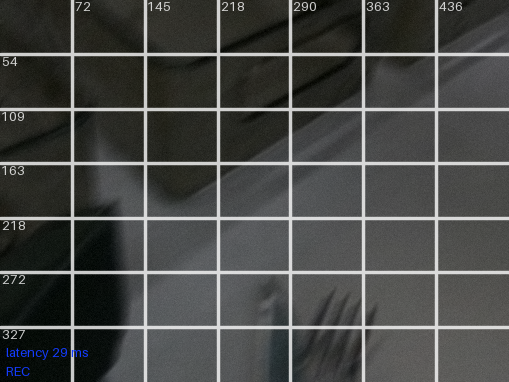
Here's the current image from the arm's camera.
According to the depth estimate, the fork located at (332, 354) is 21.4 cm from the camera.
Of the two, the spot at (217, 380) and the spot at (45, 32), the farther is the spot at (45, 32).
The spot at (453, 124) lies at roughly 31.4 cm from the camera.
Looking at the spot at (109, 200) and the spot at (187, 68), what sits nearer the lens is the spot at (187, 68).
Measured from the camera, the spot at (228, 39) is 33.9 cm away.
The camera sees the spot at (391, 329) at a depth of 22.4 cm.
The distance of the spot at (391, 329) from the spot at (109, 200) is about 13.3 cm.
